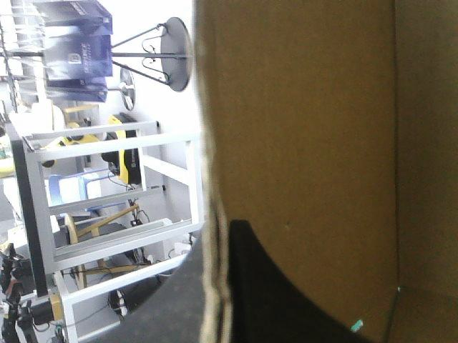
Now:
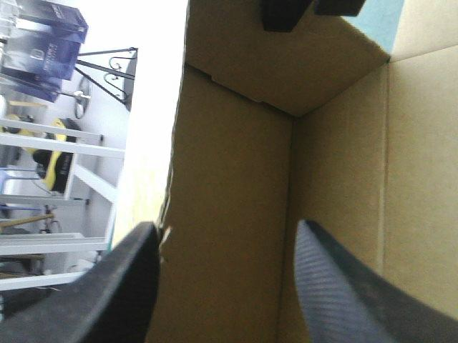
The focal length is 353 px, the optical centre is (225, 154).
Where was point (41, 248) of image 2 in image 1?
[137, 240]
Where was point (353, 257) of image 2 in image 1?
on the gripper
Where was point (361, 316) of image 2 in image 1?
on the gripper
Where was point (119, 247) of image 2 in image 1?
on the gripper
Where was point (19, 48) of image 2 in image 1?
[56, 58]
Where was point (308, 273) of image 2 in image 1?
on the gripper
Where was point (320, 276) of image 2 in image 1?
on the gripper
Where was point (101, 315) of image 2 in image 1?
on the gripper
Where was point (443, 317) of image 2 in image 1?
on the gripper
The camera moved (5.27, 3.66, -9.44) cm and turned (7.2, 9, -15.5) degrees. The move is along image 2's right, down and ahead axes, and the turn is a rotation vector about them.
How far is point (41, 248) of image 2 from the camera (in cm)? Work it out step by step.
Same point in image 1: (137, 240)
Lens distortion: small
Corrected for the turn = (137, 240) rotated by (-7.2, -9, 15.5) degrees = (43, 257)
Disparity in y = 257 - 248 = 9 px, too small to triangulate
Estimated depth: about 222.0 cm
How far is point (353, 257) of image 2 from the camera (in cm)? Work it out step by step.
Same point in image 1: it moves with the camera, so can't triangulate
Estimated depth: about 9.2 cm
